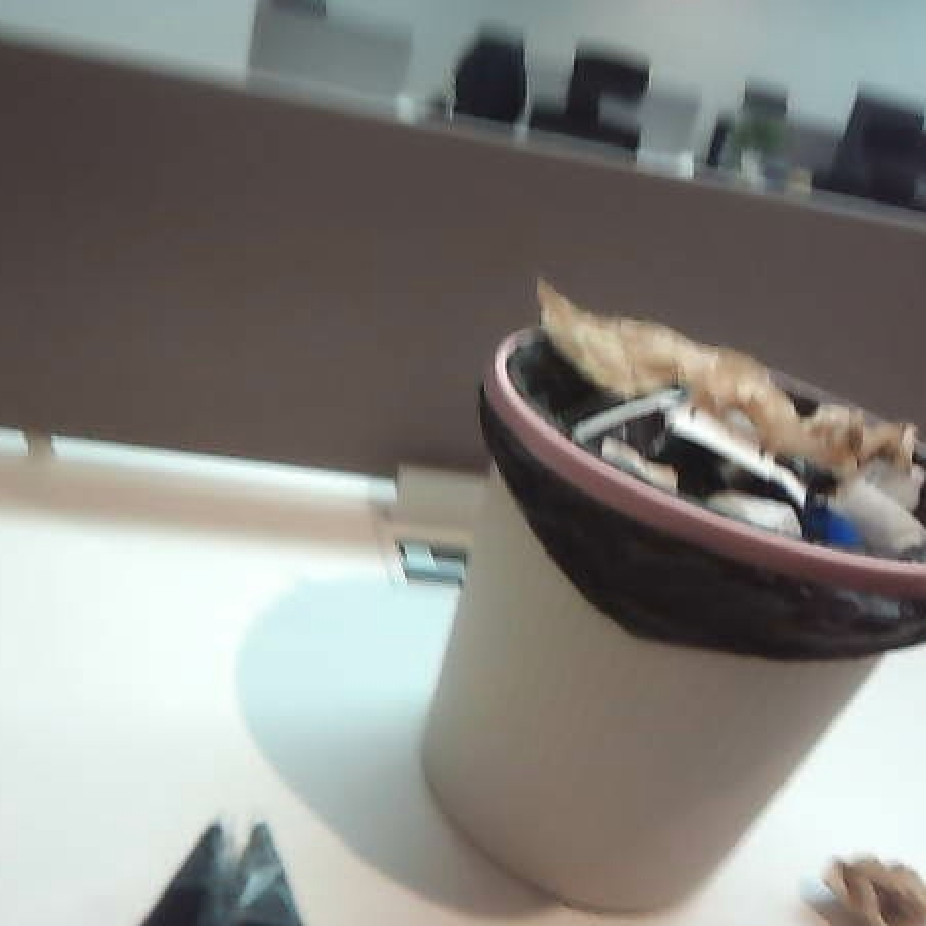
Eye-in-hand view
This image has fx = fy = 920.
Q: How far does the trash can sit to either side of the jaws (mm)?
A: right by 151
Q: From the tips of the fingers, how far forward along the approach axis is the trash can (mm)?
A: 264
